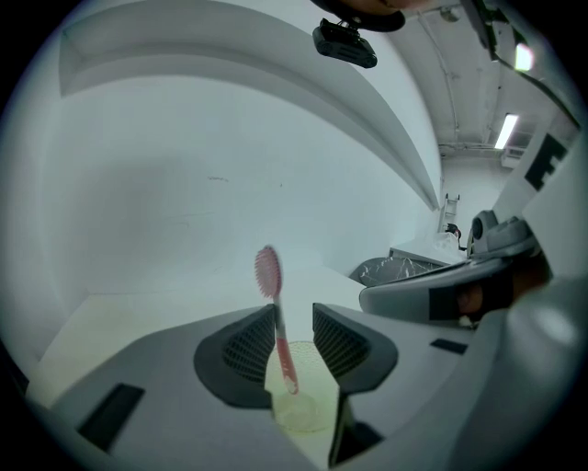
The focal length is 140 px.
1. What distance is the spot at x=182, y=211 from the camera at, in centimetres? Answer in JSON.
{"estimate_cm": 27.1}
2. More than 30 cm between the camera and the spot at x=351, y=122? Answer in JSON.
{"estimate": true}
3. Find the depth of the spot at x=348, y=234. Use centimetres. Answer in JSON.
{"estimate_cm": 59.1}
4. Given 64 cm, is the spot at x=273, y=143 nearer the camera than that? Answer in JSON.
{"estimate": true}
5. Tell me the distance between the camera and the spot at x=265, y=230. Use centimetres. Answer in JSON.
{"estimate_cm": 39.2}
6. Is the spot at x=265, y=238 more distant from the camera than 20 cm? Answer in JSON.
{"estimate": true}
7. How far does the spot at x=265, y=201 lie from the point of view of this shot, in centimetres? Answer in JSON.
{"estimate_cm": 37.4}
